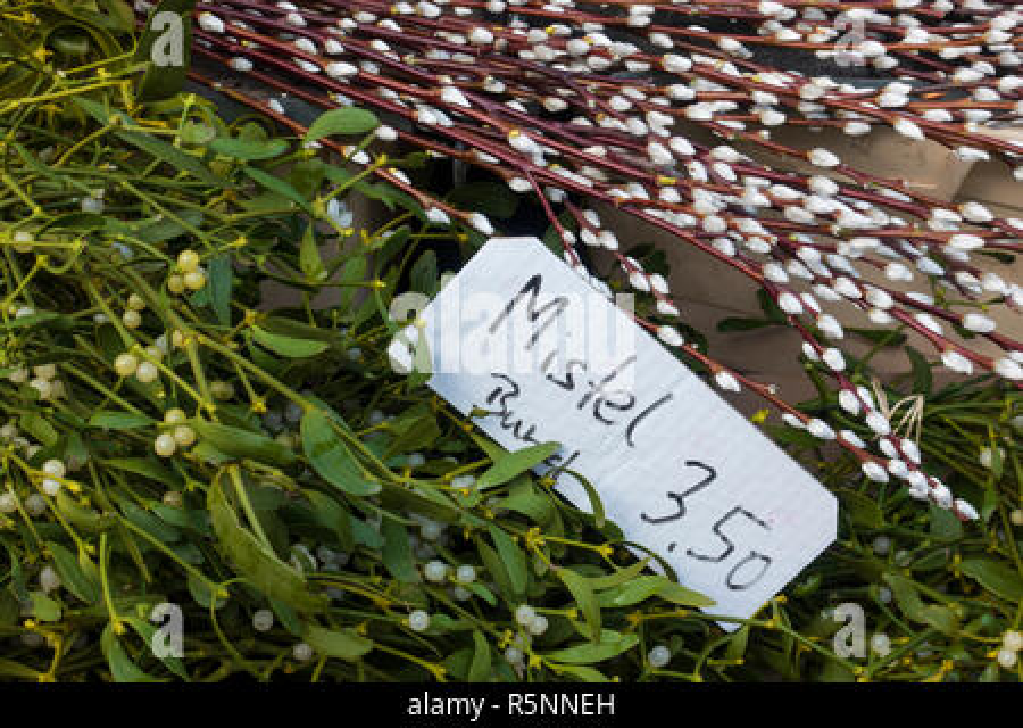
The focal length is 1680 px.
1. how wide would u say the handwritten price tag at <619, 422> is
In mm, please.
Something like 69 millimeters.
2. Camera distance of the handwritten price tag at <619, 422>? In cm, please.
It's 66.9 centimeters away.
